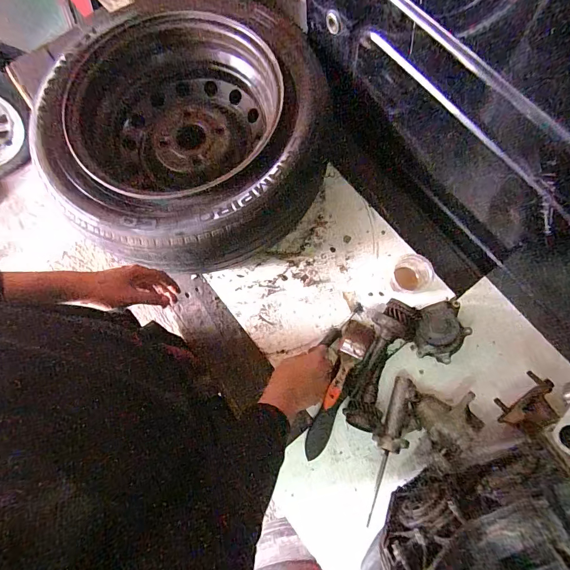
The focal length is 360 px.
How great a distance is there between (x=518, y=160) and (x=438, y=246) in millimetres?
275

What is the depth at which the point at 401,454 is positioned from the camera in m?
0.622

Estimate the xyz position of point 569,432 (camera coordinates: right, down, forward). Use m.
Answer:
(0.314, 0.163, 0.396)

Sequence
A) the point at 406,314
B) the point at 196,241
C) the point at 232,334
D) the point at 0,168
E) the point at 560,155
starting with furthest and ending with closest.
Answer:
the point at 0,168 → the point at 232,334 → the point at 406,314 → the point at 196,241 → the point at 560,155

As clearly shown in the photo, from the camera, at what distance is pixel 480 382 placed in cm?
65.7

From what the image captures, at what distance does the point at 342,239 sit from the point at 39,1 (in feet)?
4.397

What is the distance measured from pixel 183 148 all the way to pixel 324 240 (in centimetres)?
33.8

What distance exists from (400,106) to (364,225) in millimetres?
224

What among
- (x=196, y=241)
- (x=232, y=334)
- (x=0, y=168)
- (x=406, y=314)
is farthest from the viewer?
(x=0, y=168)

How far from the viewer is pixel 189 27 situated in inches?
27.15

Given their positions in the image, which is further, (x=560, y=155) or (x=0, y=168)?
(x=0, y=168)

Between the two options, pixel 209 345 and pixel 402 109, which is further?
pixel 209 345

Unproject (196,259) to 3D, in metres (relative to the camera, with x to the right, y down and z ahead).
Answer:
(-0.150, -0.043, 0.610)

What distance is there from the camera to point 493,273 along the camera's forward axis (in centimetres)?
69.1

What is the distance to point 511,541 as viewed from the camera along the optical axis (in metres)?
0.399

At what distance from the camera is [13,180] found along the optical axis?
1.652m

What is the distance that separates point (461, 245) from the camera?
71.3 centimetres

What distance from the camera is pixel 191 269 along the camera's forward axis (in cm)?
64.3

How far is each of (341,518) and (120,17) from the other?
99.9 cm

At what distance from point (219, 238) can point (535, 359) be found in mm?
604

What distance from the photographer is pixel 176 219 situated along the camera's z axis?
57.2cm

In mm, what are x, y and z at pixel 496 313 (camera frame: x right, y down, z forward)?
(402, 54, 683)

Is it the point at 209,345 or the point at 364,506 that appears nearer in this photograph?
the point at 364,506
